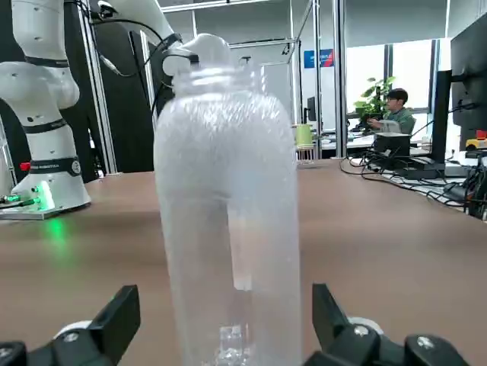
* **fingers to the bottle at 227,220 forward along the approach axis:** 1.2 centimeters
* **jaw alignment to the bottle at 227,220:** left: 0.1 centimeters; up: 3.3 centimeters
